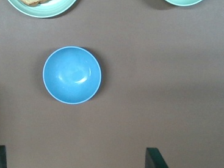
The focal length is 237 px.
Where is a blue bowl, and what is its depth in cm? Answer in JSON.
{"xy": [72, 75], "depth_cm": 58.8}
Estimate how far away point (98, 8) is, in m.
0.57
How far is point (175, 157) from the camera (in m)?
0.62
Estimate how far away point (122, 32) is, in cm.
57.6
